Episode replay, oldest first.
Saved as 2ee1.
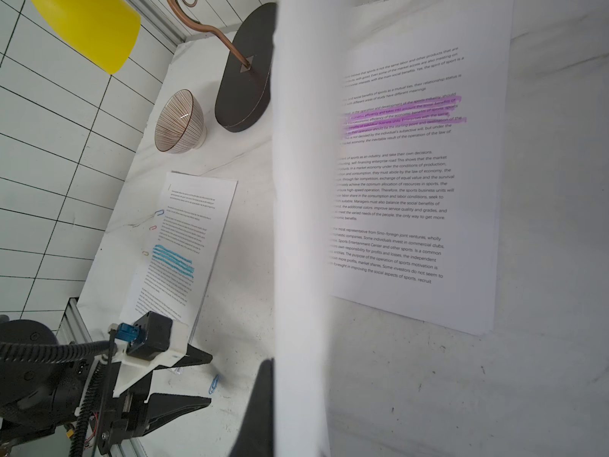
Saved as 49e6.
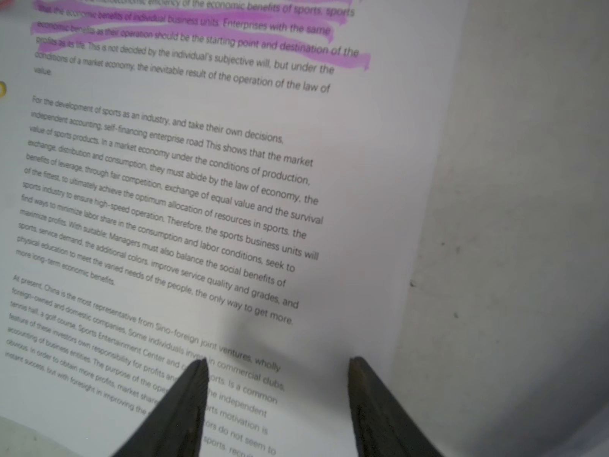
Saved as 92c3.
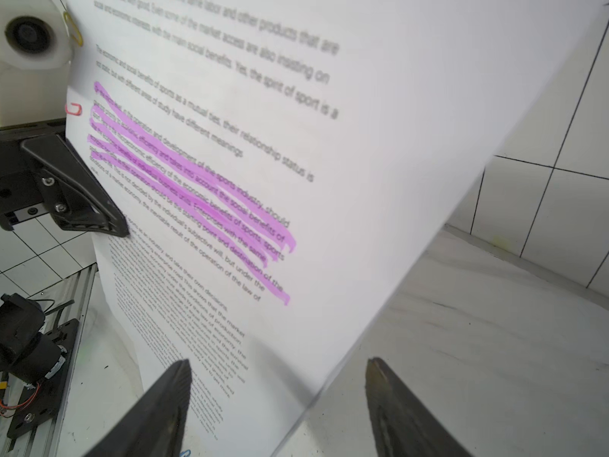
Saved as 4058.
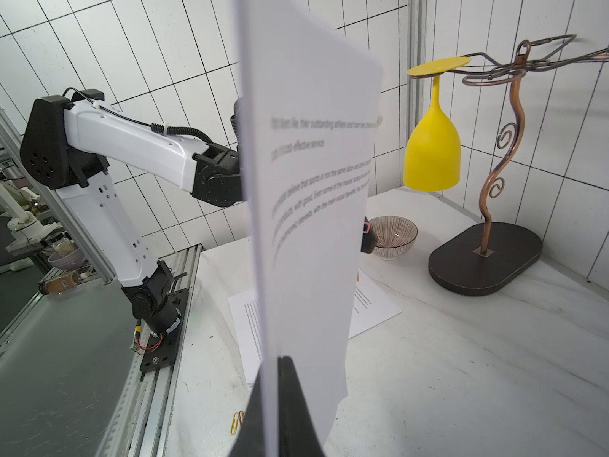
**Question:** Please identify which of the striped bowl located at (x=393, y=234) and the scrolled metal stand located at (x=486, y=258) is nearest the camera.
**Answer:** the scrolled metal stand

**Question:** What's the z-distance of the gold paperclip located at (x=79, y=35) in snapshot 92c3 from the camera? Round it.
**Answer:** 0.12 m

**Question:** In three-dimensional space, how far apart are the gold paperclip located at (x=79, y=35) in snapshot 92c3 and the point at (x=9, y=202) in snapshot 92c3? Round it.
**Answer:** 0.12 m

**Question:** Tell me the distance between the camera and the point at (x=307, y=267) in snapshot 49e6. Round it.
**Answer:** 0.10 m

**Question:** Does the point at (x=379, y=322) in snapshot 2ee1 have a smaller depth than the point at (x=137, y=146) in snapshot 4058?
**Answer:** yes

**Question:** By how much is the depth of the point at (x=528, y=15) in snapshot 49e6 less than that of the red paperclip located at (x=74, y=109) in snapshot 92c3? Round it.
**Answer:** 0.06 m

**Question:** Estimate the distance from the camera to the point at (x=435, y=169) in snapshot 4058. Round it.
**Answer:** 0.43 m

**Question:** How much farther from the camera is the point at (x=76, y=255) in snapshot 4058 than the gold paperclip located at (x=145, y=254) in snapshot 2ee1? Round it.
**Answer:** 0.27 m

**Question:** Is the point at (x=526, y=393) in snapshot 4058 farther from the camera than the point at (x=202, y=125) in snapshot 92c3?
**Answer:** yes

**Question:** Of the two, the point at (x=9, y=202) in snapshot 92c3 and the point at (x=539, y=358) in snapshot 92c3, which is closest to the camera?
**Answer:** the point at (x=9, y=202) in snapshot 92c3

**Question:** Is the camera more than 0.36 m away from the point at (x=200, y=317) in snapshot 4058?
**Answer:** yes

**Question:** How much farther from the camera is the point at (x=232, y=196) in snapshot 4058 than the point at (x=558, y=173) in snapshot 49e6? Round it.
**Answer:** 0.24 m

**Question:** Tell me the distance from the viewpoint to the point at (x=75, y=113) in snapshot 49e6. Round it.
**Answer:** 0.11 m

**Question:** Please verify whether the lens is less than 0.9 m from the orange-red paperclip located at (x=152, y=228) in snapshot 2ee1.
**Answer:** yes

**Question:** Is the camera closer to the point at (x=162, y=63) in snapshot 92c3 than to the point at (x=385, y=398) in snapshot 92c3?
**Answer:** no

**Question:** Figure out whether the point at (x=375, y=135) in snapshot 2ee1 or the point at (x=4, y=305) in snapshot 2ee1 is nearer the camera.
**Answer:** the point at (x=375, y=135) in snapshot 2ee1

